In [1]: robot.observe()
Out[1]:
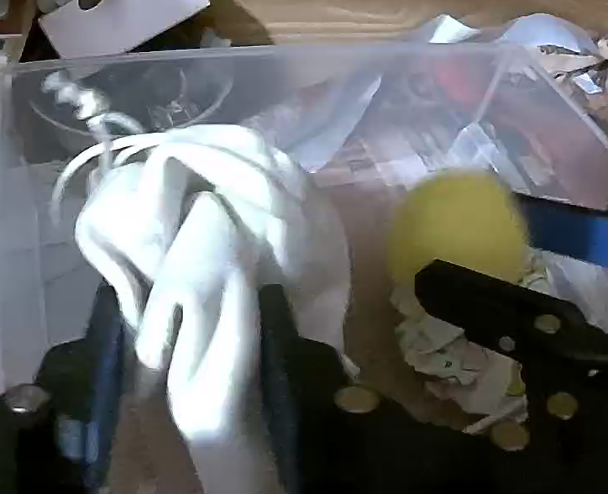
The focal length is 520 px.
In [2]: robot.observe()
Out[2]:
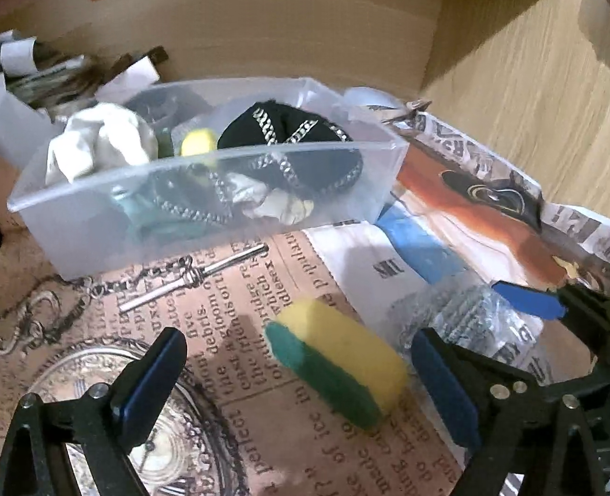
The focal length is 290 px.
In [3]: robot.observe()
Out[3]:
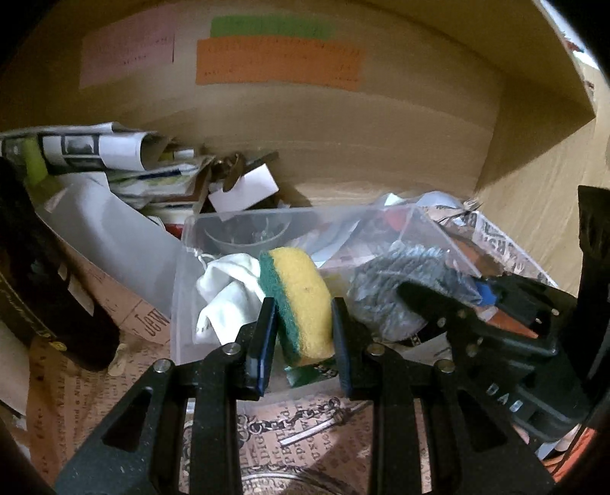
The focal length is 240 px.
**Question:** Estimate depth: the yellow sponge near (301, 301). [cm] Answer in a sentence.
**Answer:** It's about 10.9 centimeters away.

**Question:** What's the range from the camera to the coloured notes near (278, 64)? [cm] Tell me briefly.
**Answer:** Estimated at 21.3 centimeters.

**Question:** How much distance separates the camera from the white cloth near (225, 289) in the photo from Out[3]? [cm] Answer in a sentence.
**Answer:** It's about 13.5 centimeters away.

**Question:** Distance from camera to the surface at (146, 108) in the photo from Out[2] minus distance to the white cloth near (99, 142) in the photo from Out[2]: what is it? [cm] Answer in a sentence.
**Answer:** The surface at (146, 108) in the photo from Out[2] sits 9.4 centimeters further back.

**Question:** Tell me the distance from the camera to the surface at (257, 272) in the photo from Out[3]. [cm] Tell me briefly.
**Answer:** Estimated at 14.4 centimeters.

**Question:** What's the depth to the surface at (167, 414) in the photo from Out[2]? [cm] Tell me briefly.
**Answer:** Maybe 10.9 centimeters.

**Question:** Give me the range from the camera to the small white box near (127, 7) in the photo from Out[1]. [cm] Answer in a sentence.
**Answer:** I'd say 19.4 centimeters.

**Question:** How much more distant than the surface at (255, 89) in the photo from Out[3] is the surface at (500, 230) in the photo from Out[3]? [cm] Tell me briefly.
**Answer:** 11.7 centimeters, approximately.

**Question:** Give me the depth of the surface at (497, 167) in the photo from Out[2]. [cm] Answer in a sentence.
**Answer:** I'd estimate 34.1 centimeters.

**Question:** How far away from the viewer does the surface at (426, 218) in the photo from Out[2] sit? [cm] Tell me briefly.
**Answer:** Depth: 25.1 centimeters.

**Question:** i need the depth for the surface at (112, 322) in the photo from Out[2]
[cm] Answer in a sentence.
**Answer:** I'd estimate 13.9 centimeters.

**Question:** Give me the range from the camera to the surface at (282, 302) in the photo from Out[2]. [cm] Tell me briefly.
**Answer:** 16.7 centimeters, roughly.

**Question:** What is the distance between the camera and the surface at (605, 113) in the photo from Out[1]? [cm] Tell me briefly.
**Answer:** About 39.9 centimeters.

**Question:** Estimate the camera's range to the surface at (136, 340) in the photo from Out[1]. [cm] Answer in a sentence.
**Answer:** It's roughly 10.1 centimeters from the lens.

